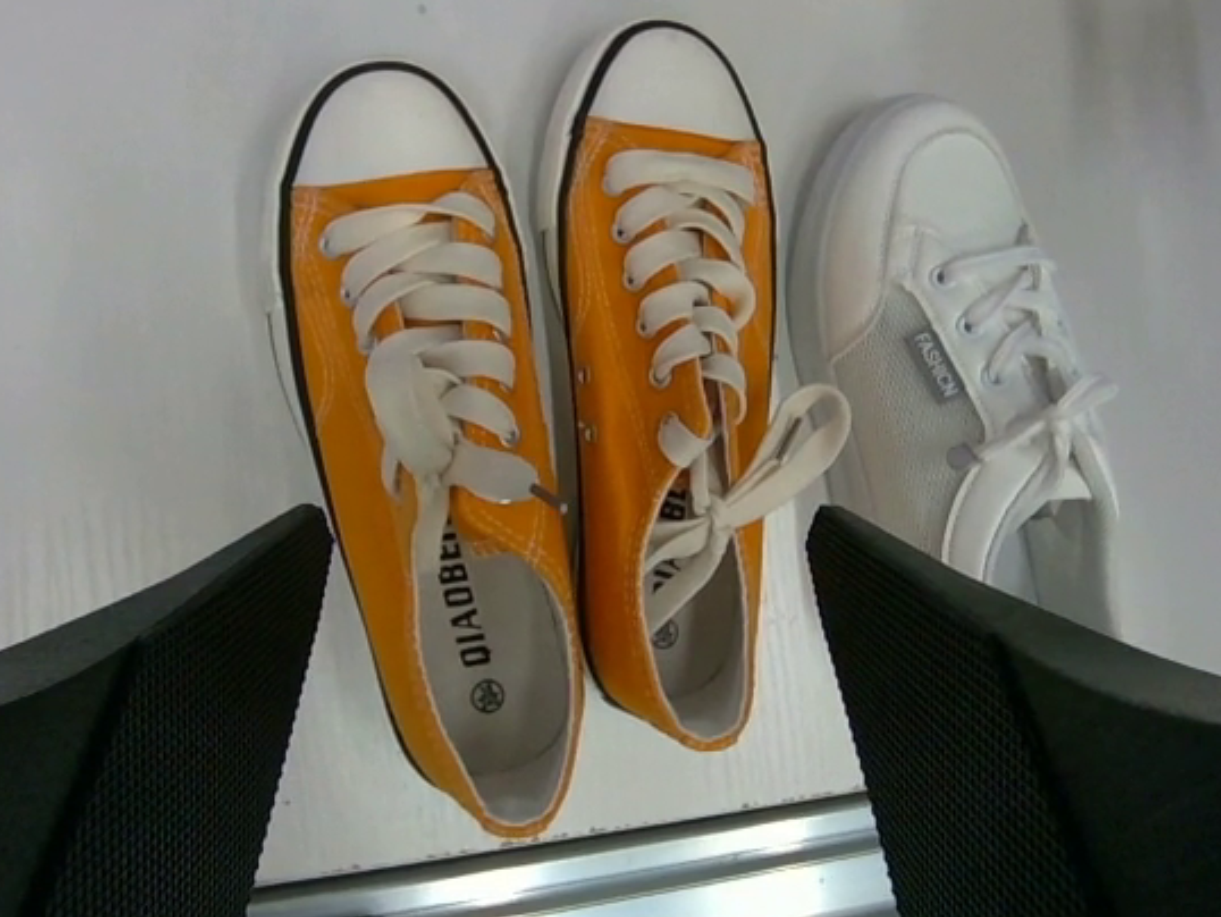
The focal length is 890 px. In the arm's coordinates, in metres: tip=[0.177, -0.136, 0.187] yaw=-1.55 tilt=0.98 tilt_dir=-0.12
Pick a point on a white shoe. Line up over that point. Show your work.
White shoe: pixel (920, 298)
Going straight down, the gripper lands at: (488, 526)
Gap right in the image: about 0.153 m
Gap up in the image: about 0.079 m
Image right, in the arm's axes = (cos(yaw), sin(yaw)) = (cos(-1.55), sin(-1.55)) = (0.021, -1.000)
Image up, in the arm's axes = (-sin(yaw), cos(yaw)) = (1.000, 0.021)
Move = gap right * image right + gap up * image up = 0.153 * (0.021, -1.000) + 0.079 * (1.000, 0.021) = (0.082, -0.151) m
New position = tip + move = (0.177, -0.136) + (0.082, -0.151) = (0.259, -0.287) m
Distance to move = sqrt(0.082^2 + (-0.151)^2) = 0.172 m
Lined up before moving (within 0.02 m)? 0.172 >= 0.02, so no
